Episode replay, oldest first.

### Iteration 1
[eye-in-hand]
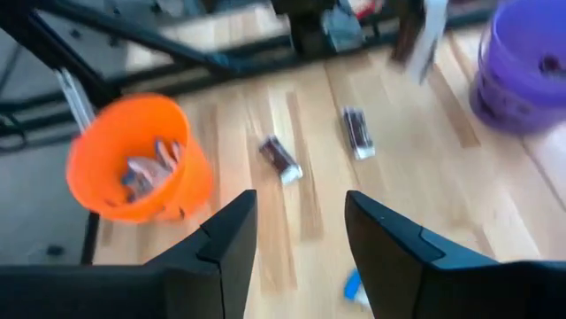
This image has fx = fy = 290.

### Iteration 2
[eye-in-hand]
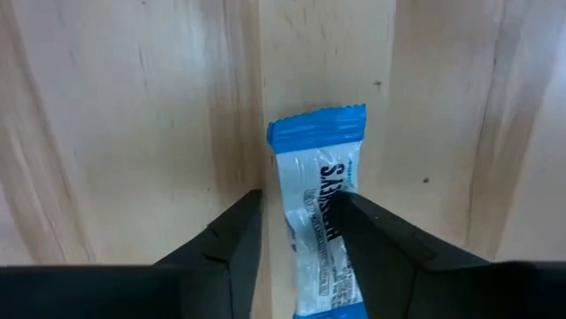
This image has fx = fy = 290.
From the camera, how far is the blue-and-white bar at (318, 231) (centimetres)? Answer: 10.0 cm.
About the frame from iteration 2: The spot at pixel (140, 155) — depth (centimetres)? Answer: 10.4 cm.
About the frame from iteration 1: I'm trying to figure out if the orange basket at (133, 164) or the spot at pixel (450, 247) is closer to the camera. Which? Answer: The spot at pixel (450, 247).
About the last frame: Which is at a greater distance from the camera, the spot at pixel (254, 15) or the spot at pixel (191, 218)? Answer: The spot at pixel (191, 218).
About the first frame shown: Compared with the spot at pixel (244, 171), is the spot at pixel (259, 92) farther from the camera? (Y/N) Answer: Y.
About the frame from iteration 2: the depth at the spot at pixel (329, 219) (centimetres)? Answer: 10.0 cm.
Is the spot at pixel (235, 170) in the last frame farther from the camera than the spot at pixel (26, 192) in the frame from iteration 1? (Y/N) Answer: N.
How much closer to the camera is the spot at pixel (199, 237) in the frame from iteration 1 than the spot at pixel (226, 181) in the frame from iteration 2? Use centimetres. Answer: 3.8 cm.
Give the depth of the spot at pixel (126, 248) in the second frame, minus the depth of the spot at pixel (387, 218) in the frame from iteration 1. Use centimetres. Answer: 3.4 cm.
